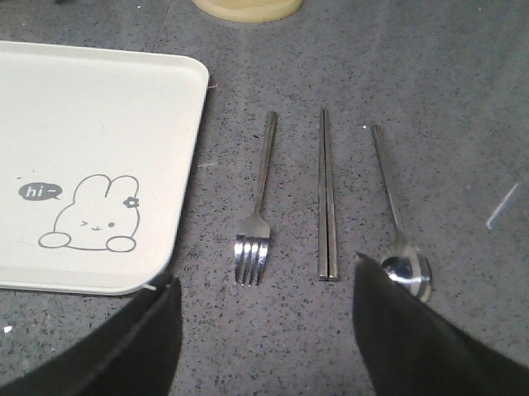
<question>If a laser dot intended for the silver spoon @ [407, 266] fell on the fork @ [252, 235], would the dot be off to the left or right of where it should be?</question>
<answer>Left.</answer>
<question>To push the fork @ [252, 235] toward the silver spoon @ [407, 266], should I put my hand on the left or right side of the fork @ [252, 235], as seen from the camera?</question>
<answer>Left.</answer>
